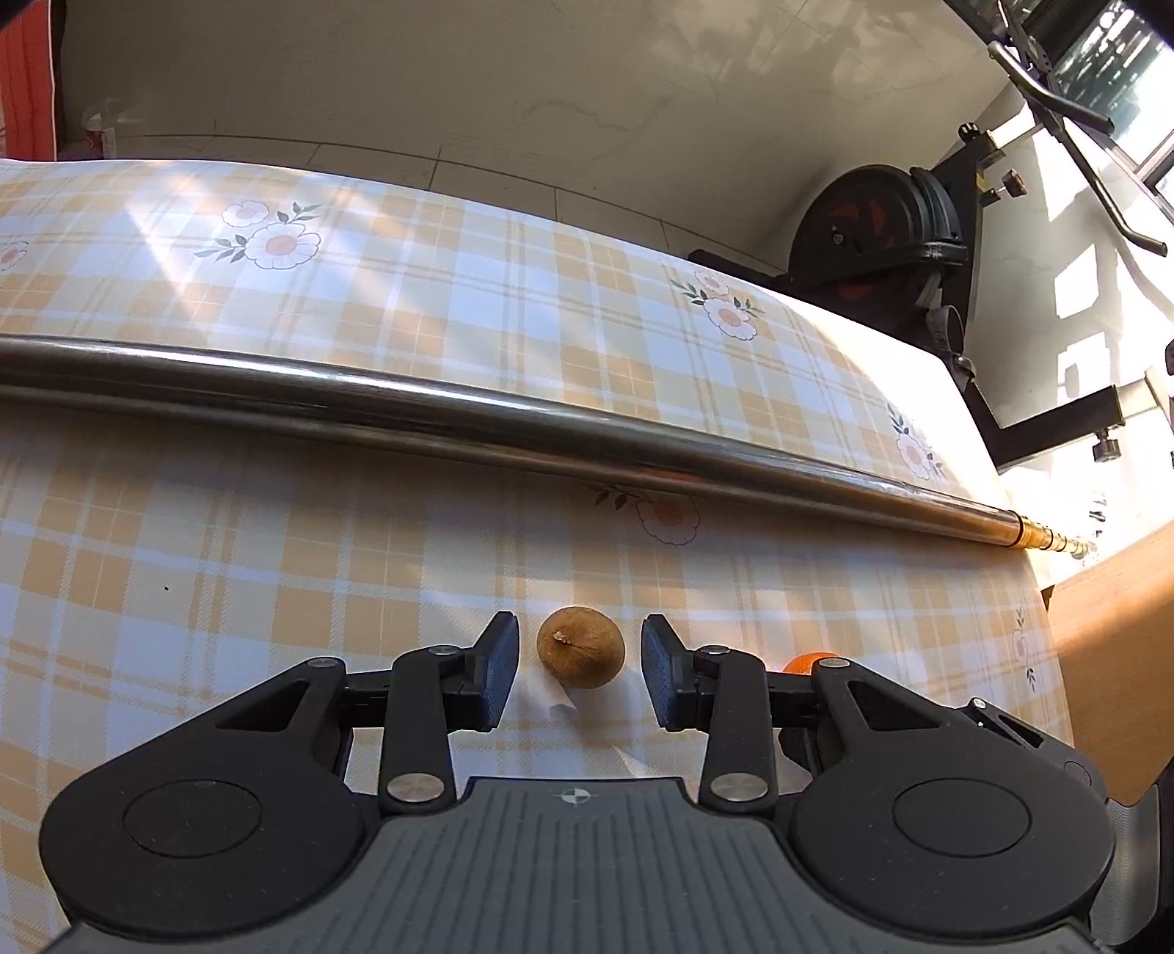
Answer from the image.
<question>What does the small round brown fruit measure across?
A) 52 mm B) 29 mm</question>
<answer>B) 29 mm</answer>
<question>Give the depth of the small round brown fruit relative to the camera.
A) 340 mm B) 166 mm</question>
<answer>B) 166 mm</answer>
